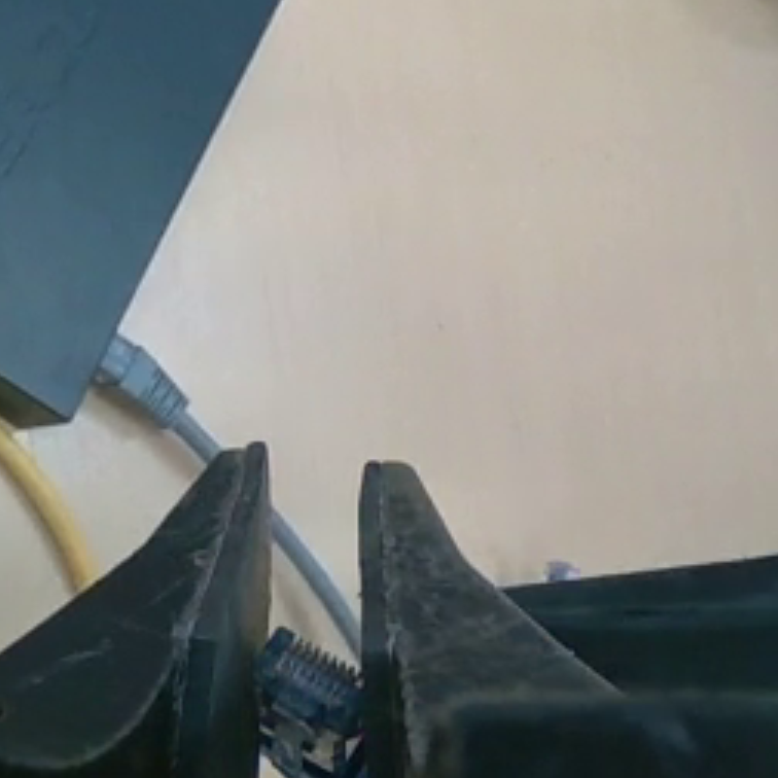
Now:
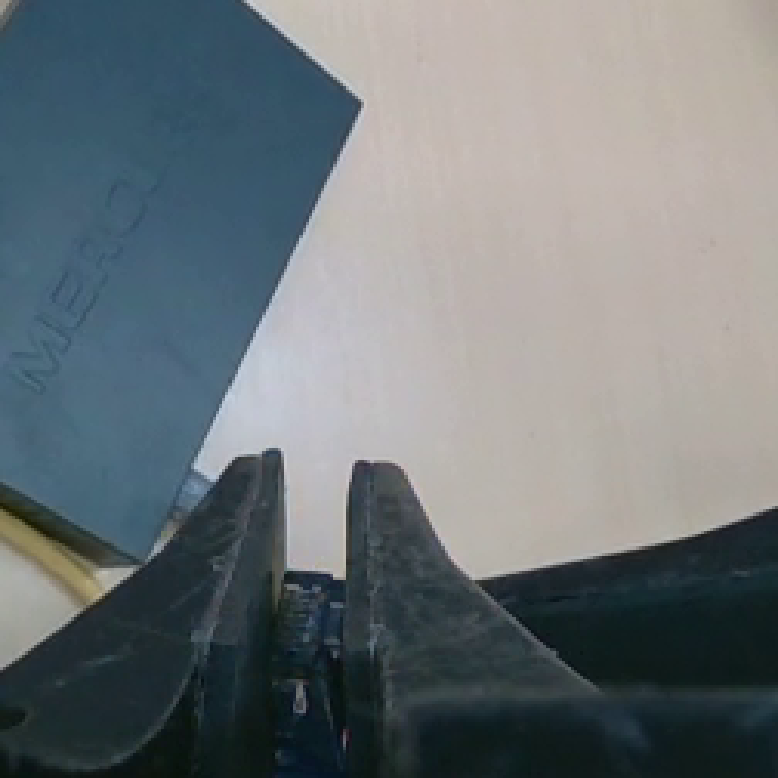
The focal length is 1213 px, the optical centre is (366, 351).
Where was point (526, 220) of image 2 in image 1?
[437, 118]
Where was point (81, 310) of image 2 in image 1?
[9, 158]
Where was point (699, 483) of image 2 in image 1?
[589, 386]
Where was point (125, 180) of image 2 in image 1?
[55, 30]
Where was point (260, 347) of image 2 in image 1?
[180, 219]
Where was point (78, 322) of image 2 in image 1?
[6, 170]
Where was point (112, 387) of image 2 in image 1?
[40, 239]
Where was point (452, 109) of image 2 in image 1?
[369, 0]
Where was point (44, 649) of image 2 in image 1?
on the gripper
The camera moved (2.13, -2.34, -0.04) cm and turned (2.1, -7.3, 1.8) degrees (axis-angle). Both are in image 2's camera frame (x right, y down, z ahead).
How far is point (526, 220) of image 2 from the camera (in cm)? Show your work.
Match in image 1: (437, 118)
Lens distortion: small
Corrected for the turn = (437, 118) rotated by (-2.1, 7.3, -1.8) degrees = (586, 156)
Disparity in y = 156 - 220 = -64 px
Pixels from centre = 156 - 351 = -195 px
Depth = (focal length * move down - pixels from centre * move ahead) / disparity = (1213 * (-2.34) - (-195) * (-0.04)) / (-64) = (-2838.42 - 7.8) / (-64) = -2846.22 / (-64) = 44.5 cm
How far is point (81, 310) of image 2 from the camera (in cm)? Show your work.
Match in image 1: (9, 158)
Lens distortion: small
Corrected for the turn = (9, 158) rotated by (-2.1, 7.3, -1.8) degrees = (168, 217)
Disparity in y = 217 - 310 = -93 px
Pixels from centre = 217 - 351 = -134 px
Depth = (focal length * move down - pixels from centre * move ahead) / disparity = (1213 * (-2.34) - (-134) * (-0.04)) / (-93) = (-2838.42 - 5.36) / (-93) = -2843.78 / (-93) = 30.6 cm
